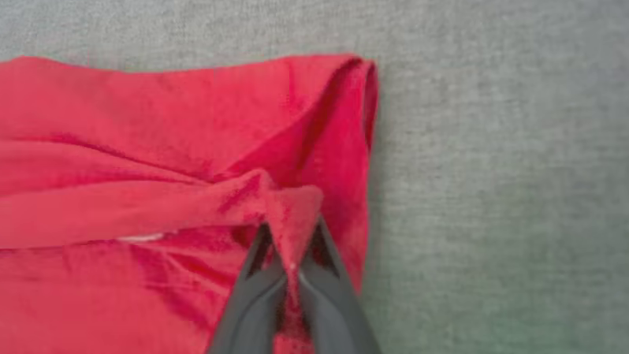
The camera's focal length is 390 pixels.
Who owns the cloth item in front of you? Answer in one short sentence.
I can't tell from the photo who owns it.
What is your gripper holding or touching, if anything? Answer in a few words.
A fold of red fabric.
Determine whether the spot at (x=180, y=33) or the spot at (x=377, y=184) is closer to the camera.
the spot at (x=377, y=184)
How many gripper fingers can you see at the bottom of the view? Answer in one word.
Two
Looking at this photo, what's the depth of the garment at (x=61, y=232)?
14.4 centimetres
